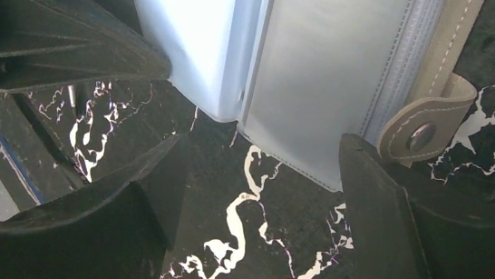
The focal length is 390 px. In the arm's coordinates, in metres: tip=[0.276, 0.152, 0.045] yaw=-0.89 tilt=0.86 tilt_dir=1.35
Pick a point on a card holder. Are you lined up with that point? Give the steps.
Card holder: pixel (301, 14)
Where the gripper would land if lowered vertically: (291, 127)
Offset right in the picture ≈ 0.005 m
Offset up in the picture ≈ 0.047 m
Picture right, in the arm's axes = (cos(yaw), sin(yaw)) = (cos(-0.89), sin(-0.89)) = (0.629, -0.777)
Picture up, in the arm's axes = (-sin(yaw), cos(yaw)) = (0.777, 0.629)
Move = offset right * picture right + offset up * picture up = 0.005 * (0.629, -0.777) + 0.047 * (0.777, 0.629) = (0.040, 0.026) m
New position = tip + move = (0.276, 0.152) + (0.040, 0.026) = (0.316, 0.178) m
Distance to move = sqrt(0.040^2 + 0.026^2) = 0.048 m
Lined up (within 0.02 m)? 0.048 >= 0.02, so no
